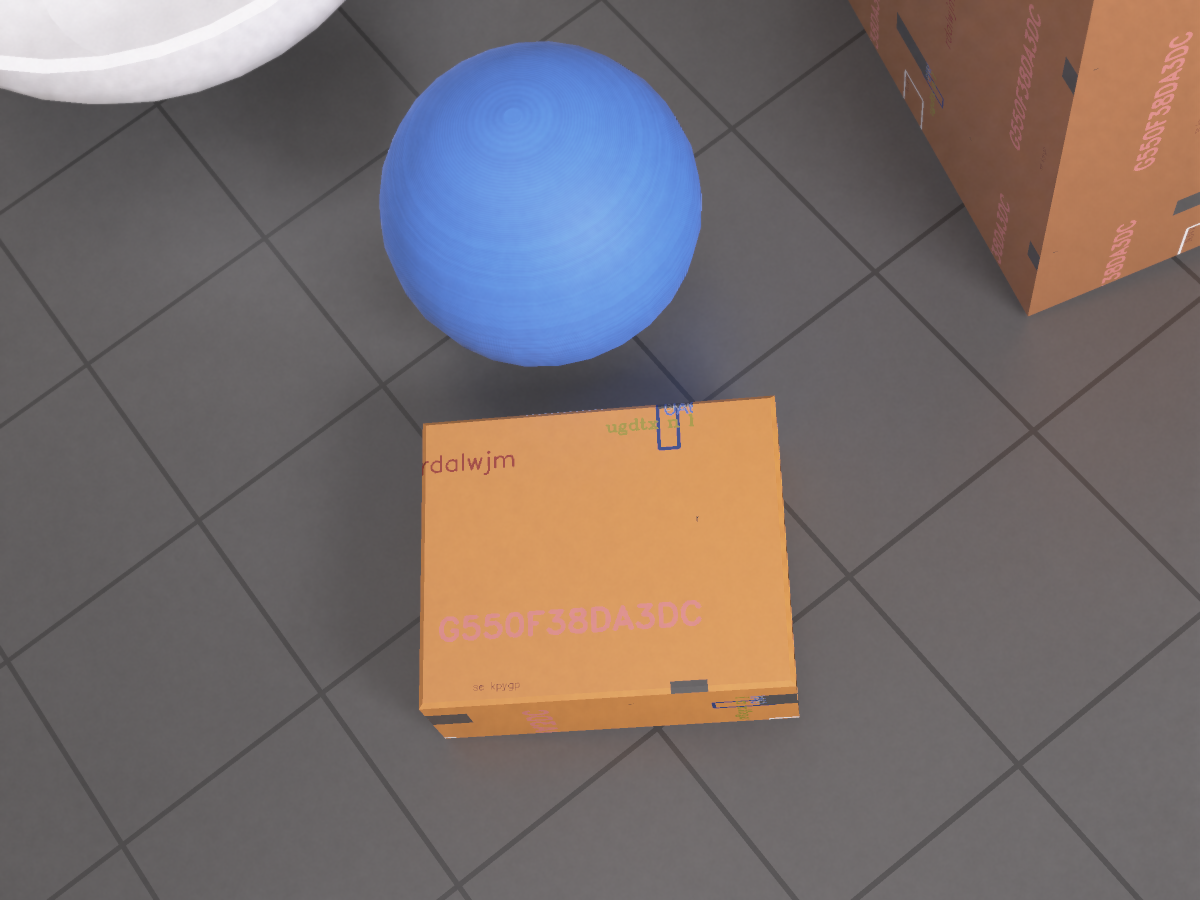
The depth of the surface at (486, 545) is 28.9 centimeters.
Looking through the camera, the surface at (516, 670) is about 28.0 centimeters away.
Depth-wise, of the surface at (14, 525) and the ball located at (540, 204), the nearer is the ball located at (540, 204).
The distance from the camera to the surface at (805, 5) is 34.9 centimeters.
